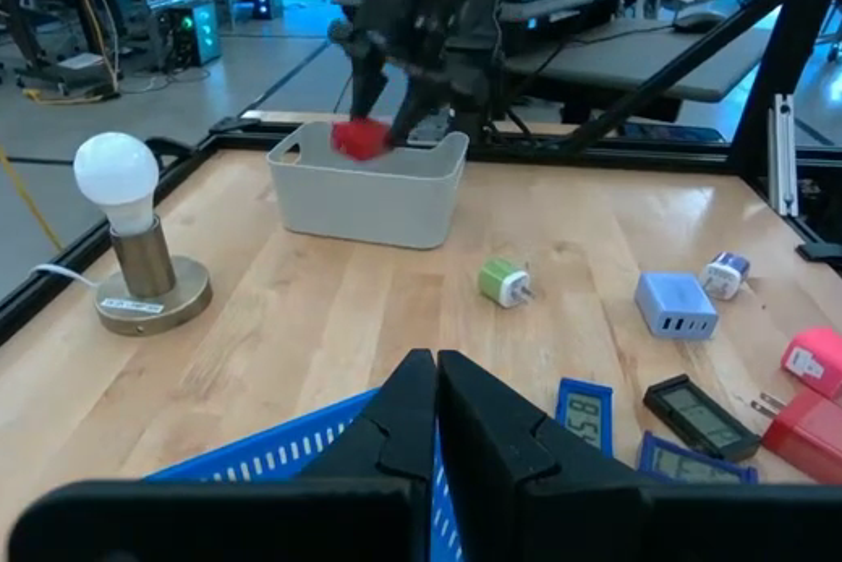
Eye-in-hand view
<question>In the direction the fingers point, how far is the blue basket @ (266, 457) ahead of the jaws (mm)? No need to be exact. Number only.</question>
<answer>136</answer>
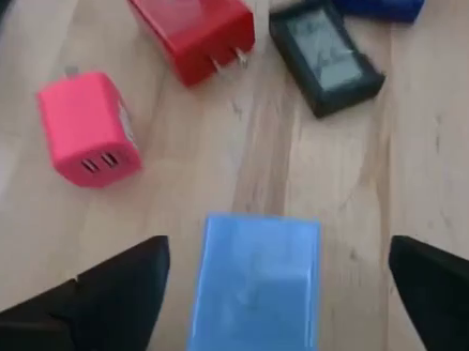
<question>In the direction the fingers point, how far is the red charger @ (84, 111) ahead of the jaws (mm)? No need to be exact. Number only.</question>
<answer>50</answer>
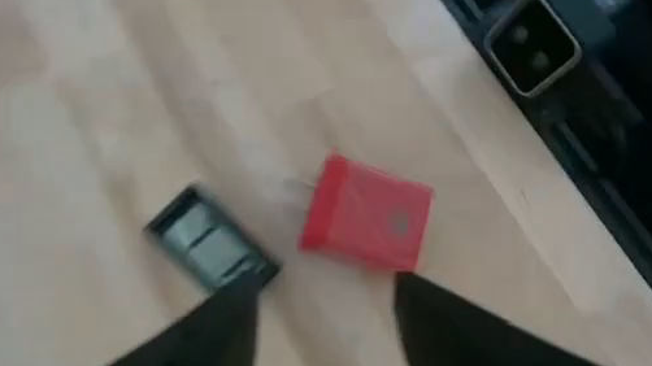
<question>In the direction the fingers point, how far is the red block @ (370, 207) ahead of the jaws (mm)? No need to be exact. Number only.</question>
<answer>102</answer>
